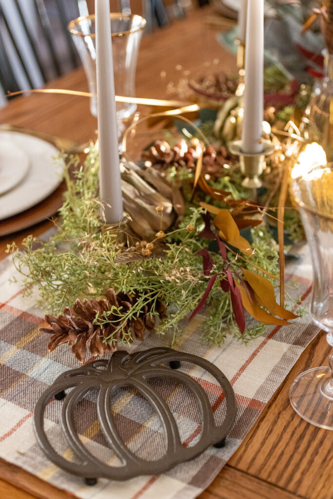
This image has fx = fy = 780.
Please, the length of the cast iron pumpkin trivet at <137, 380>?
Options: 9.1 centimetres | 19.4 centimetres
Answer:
19.4 centimetres
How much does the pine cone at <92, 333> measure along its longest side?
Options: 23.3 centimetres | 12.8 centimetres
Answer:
12.8 centimetres
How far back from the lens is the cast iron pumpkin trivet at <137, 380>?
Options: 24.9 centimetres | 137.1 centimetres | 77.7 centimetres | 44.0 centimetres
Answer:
77.7 centimetres
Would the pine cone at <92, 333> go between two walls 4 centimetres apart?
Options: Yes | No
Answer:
No
